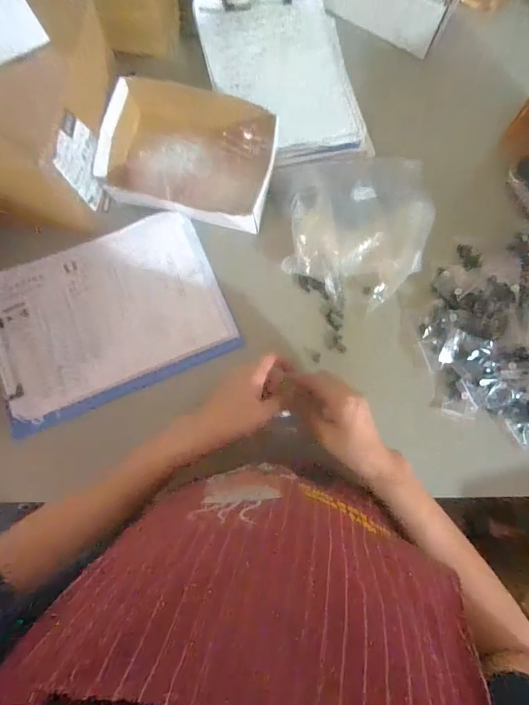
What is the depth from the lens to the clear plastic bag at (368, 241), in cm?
51.8
